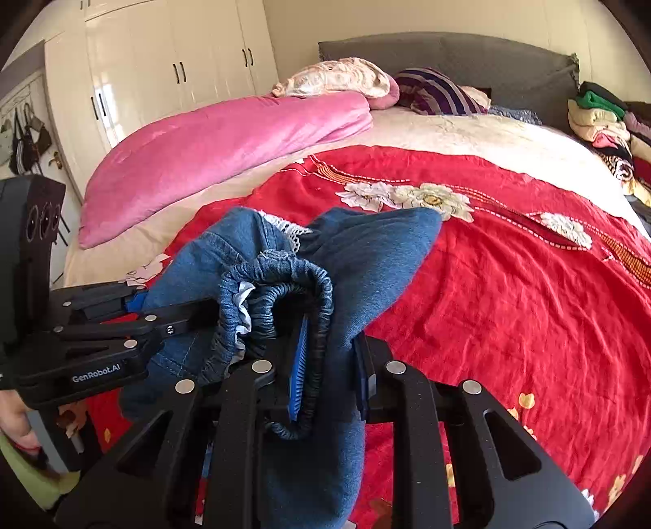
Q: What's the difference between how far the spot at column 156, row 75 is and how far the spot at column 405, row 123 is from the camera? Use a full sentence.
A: The depth of the spot at column 156, row 75 exceeds that of the spot at column 405, row 123 by 44.5 centimeters.
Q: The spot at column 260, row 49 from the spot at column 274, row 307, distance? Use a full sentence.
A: The distance from the spot at column 260, row 49 to the spot at column 274, row 307 is 302.3 centimeters.
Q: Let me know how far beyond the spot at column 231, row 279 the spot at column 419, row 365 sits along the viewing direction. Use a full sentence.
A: Compared with the spot at column 231, row 279, the spot at column 419, row 365 is farther from the lens by 4.9 centimeters.
